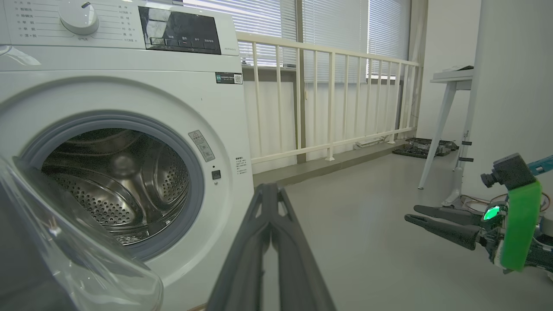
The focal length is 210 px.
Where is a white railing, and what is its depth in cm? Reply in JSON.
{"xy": [373, 131], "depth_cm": 212.8}
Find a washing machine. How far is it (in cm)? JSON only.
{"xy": [123, 122], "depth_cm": 39.0}
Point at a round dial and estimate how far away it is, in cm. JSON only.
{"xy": [77, 12], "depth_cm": 32.8}
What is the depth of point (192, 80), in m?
0.443
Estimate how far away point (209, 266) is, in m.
0.536
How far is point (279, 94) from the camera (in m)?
1.476
